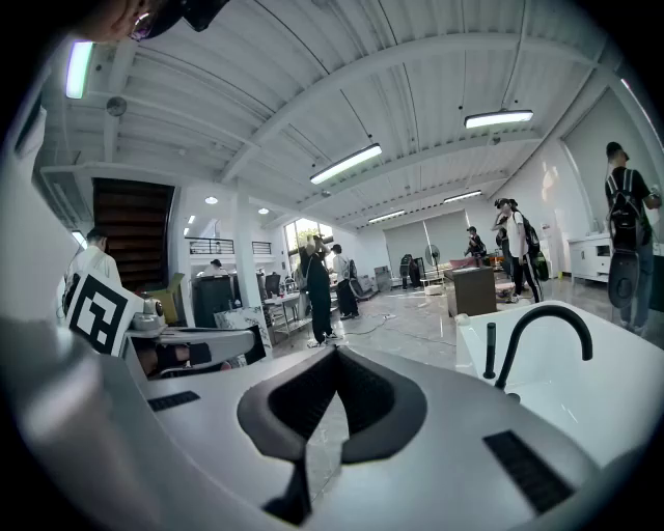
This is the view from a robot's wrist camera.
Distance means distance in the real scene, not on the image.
The distance separating pixel 376,173 and pixel 410,308 is roughly 13.5 feet.
The direct distance between pixel 265,221 and pixel 470,207 works out to 29.6 feet.
The distance between the lens and pixel 421,257 is 20.7 feet.
The z-distance from the camera to pixel 390,263 is 22.6 feet.
Of pixel 265,221 and pixel 293,168, the camera is farther from pixel 265,221.
From the camera's viewpoint, the closer of pixel 376,173 and pixel 470,207 is pixel 376,173.
